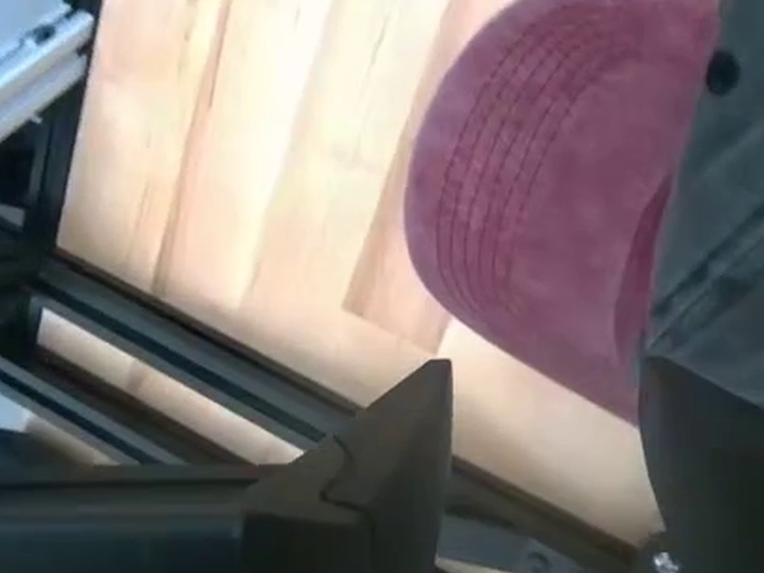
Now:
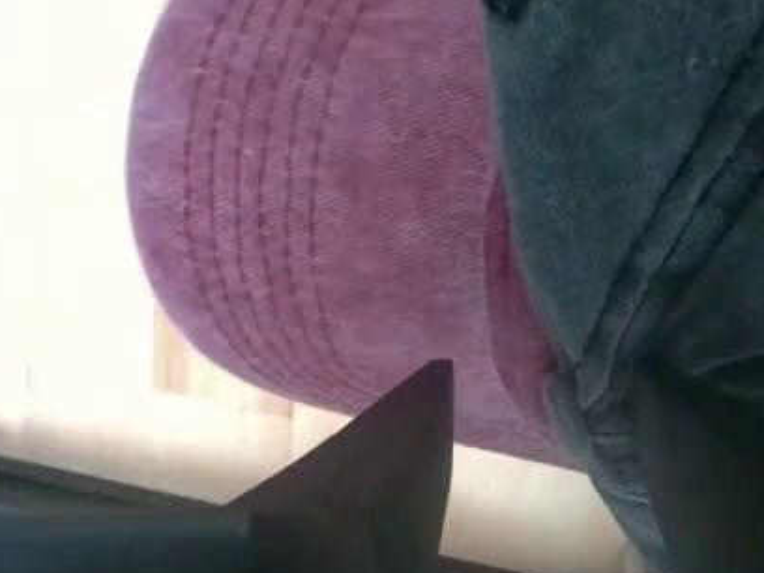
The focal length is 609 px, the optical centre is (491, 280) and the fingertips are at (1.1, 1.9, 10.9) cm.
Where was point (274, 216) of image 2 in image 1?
[506, 180]
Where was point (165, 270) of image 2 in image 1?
[422, 194]
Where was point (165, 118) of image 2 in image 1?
[458, 102]
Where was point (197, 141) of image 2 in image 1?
[473, 121]
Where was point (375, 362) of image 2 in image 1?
[532, 292]
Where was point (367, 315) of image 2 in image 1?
[541, 259]
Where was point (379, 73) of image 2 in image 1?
[600, 111]
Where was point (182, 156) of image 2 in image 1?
[461, 128]
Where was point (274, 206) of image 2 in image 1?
[508, 174]
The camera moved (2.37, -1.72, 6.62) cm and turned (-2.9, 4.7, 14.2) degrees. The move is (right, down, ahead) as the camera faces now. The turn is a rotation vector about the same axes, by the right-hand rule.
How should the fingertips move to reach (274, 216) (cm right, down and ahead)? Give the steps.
Same point in image 1: (506, 180)
Lens distortion: small
Without the rotation = (506, 180) rotated by (2.9, -4.7, -14.2) degrees = (427, 154)
Shift in x = 427 - 274 = 153 px
Pixels from centre = 427 - 491 = -64 px
Depth = (focal length · move right - pixels from centre · move ahead) / shift = (609 · 2.37 - (-64) · 6.62) / 153 = (1443.33 - (-423.68)) / 153 = 1867.01 / 153 = 12.2 cm
Right of the camera = (x - centre x) · depth / focal length = (274 - 491) · 12.2 / 609 = -4.3 cm
Down from the camera = (y - centre y) · depth / focal length = (216 - 280) · 12.2 / 609 = -1.3 cm
Offset = (right, down, depth) - fingertips = (-4.3, -1.3, 12.2) - (1.1, 1.9, 10.9) = (-5.4, -3.2, 1.3) cm
Between the fingers? no
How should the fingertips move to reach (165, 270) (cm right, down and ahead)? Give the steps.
Same point in image 1: (422, 194)
Lens distortion: small
Without the rotation = (422, 194) rotated by (2.9, -4.7, -14.2) degrees = (347, 187)
Shift in x = 347 - 165 = 182 px
Pixels from centre = 347 - 491 = -144 px
Depth = (focal length · move right - pixels from centre · move ahead) / shift = (609 · 2.37 - (-144) · 6.62) / 182 = (1443.33 - (-953.28)) / 182 = 2396.61 / 182 = 13.2 cm
Right of the camera = (x - centre x) · depth / focal length = (165 - 491) · 13.2 / 609 = -7.1 cm
Down from the camera = (y - centre y) · depth / focal length = (270 - 280) · 13.2 / 609 = -0.2 cm
Offset = (right, down, depth) - fingertips = (-7.1, -0.2, 13.2) - (1.1, 1.9, 10.9) = (-8.2, -2.1, 2.3) cm
Between the fingers? no
